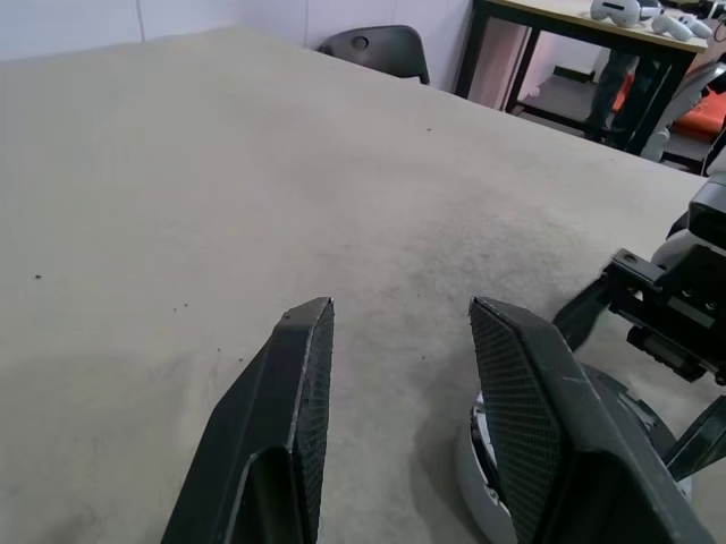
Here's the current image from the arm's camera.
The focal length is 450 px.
depth of the spot at x=557, y=178
A) 474mm B) 3011mm C) 878mm D) 1626mm
A
Distance from camera to the spot at x=45, y=464: does it exceed 360mm?
A) Yes B) No
B
Which one is closer up, the spot at x=694, y=207 or the spot at x=157, y=317?
A) the spot at x=694, y=207 B) the spot at x=157, y=317
A
Is the separation between the spot at x=309, y=258 and the camera under 630mm?
A) No B) Yes
B
